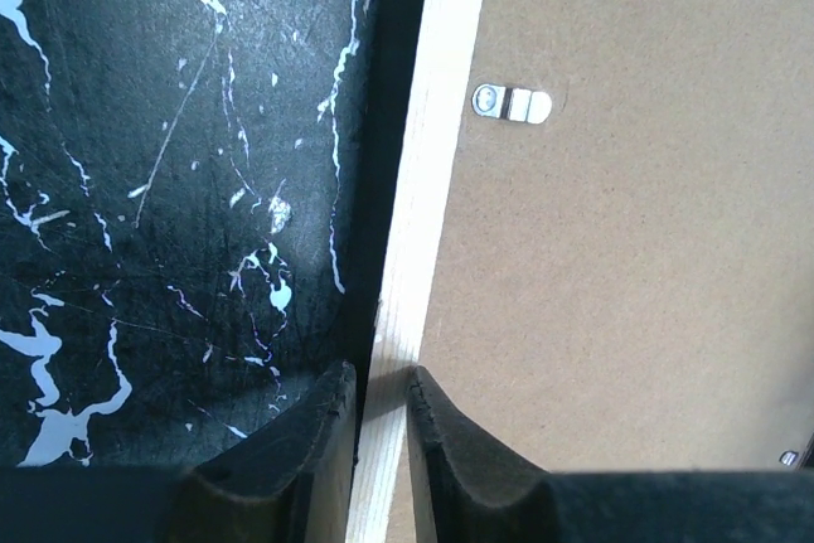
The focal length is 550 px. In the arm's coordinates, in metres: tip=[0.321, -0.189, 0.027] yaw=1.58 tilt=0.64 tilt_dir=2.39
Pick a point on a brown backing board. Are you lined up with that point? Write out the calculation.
Brown backing board: at (681, 226)
Spot straight below the gripper: (378, 372)
Error right in the picture ≈ 0.120 m
Error up in the picture ≈ 0.025 m
Picture right, in the arm's axes = (cos(yaw), sin(yaw)) = (cos(1.58), sin(1.58)) = (-0.009, 1.000)
Picture up, in the arm's axes = (-sin(yaw), cos(yaw)) = (-1.000, -0.009)
Move = error right × picture right + error up × picture up = 0.120 × (-0.009, 1.000) + 0.025 × (-1.000, -0.009) = (-0.026, 0.120) m
New position = tip + move = (0.321, -0.189) + (-0.026, 0.120) = (0.295, -0.069) m
Length of the move = √((-0.026)² + 0.120²) = 0.123 m
Lined up (within 0.02 m)? 0.123 ≥ 0.02, so no
